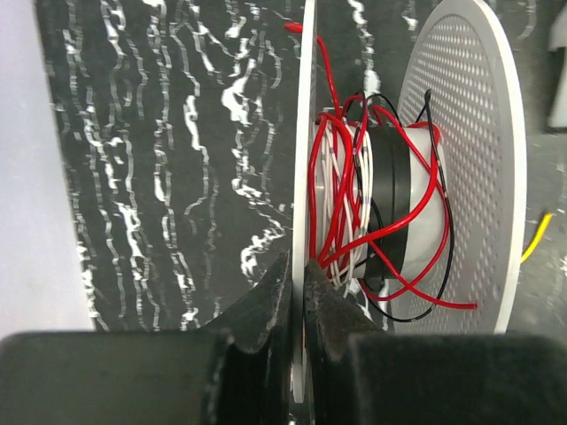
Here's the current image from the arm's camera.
Distance of the spot at 303,276 from the lens? Tell me briefly. -> Roughly 11.4 centimeters.
Distance of the spot at 100,65 from the lens? Tell me briefly. -> Roughly 42.3 centimeters.
Distance of the spot at 260,18 from the lens? Tell me briefly. -> Roughly 33.1 centimeters.
Distance of the spot at 251,83 from the lens? Tell me briefly. -> Roughly 34.5 centimeters.
